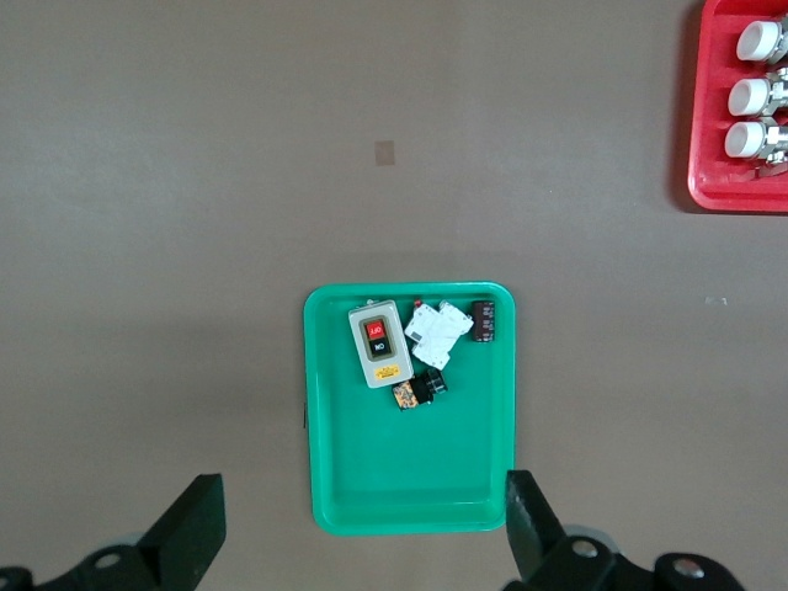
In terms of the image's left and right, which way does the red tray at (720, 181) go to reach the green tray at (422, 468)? left
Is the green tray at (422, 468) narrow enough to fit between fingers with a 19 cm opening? no
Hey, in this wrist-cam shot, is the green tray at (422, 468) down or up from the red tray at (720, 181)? down
